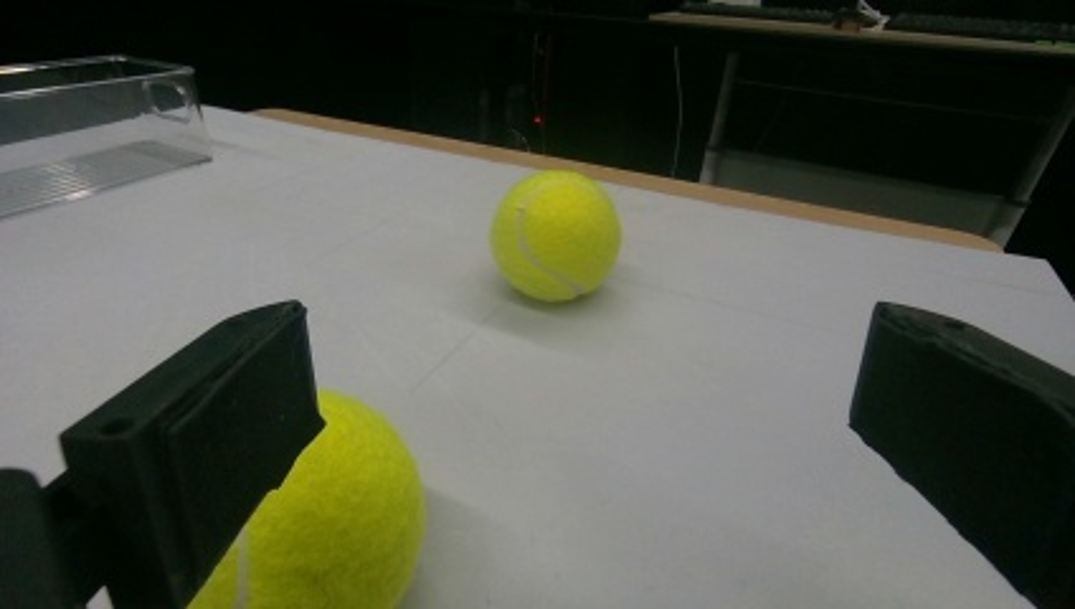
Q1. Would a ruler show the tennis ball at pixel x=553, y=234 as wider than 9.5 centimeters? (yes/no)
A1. No

